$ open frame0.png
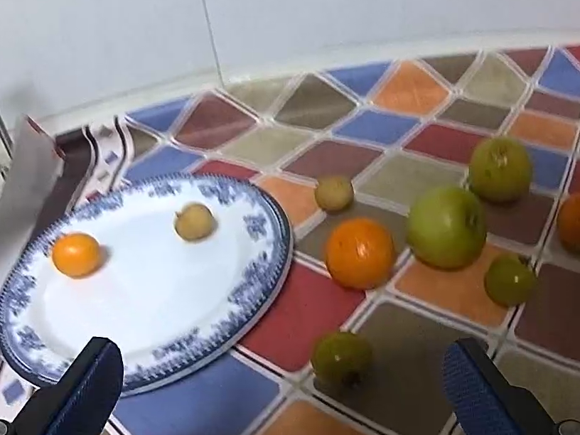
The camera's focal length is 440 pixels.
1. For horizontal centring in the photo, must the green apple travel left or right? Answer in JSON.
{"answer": "left"}
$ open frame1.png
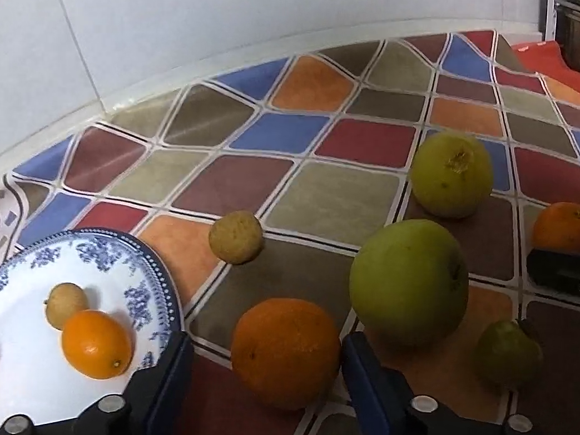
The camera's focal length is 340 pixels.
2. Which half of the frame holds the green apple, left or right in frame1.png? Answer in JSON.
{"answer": "right"}
